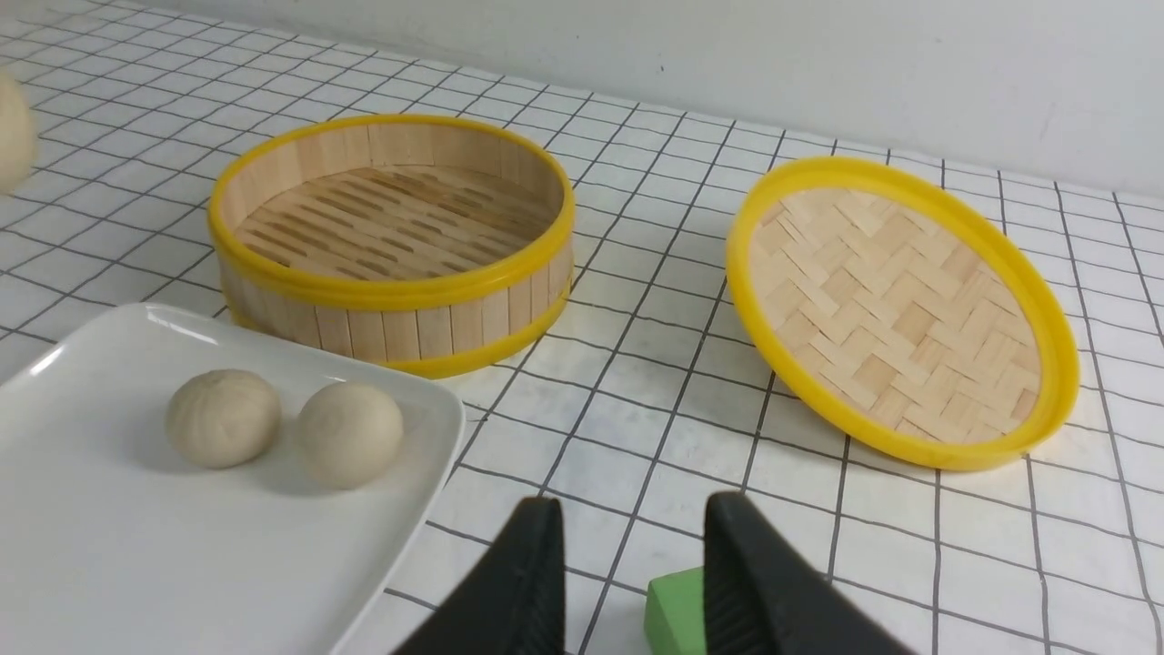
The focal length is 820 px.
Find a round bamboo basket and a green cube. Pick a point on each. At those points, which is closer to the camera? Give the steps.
Round bamboo basket: pixel (394, 216), depth ≈ 55.3 cm
Green cube: pixel (673, 624), depth ≈ 32.2 cm
Comparison: 32.2 < 55.3
Answer: green cube
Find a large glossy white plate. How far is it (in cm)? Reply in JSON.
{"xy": [171, 558], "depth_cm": 36.9}
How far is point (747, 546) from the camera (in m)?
0.10
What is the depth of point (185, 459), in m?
0.41
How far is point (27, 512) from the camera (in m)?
0.38
